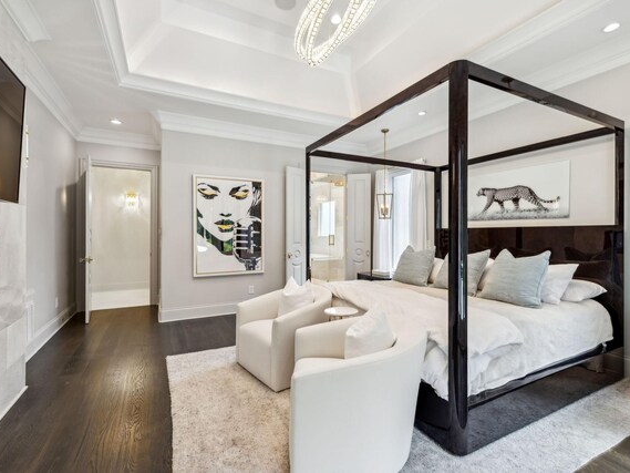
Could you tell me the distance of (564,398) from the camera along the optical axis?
2.22 m

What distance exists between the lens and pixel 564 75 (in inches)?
119

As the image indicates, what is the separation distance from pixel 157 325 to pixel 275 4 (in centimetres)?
403

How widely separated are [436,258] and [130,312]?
4.51m

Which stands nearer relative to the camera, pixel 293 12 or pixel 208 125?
pixel 293 12

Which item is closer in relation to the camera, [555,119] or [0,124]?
[0,124]

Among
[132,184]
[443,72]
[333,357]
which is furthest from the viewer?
[132,184]

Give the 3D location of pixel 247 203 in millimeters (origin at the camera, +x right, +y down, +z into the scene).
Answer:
(-1007, -498, 4841)

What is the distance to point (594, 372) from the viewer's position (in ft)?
7.97

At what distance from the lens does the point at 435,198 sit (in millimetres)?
4231

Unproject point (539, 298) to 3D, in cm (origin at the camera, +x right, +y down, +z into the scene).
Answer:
(177, 49, 250)

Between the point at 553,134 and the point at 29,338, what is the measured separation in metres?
5.53

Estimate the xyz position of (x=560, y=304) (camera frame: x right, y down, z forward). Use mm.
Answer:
(1956, 537, 2518)

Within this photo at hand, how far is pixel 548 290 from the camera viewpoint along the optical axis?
257cm

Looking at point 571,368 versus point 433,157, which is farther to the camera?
point 433,157

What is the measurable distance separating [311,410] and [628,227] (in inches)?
120

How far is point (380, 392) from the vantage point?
1507 mm

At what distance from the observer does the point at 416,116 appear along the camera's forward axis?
426 cm

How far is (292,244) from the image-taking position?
505 cm

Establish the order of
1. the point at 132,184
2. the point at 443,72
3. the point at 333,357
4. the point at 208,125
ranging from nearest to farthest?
the point at 443,72 < the point at 333,357 < the point at 208,125 < the point at 132,184

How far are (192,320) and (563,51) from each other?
16.4 feet

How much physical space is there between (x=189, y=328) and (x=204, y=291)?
655 millimetres

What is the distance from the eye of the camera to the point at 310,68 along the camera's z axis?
409 cm
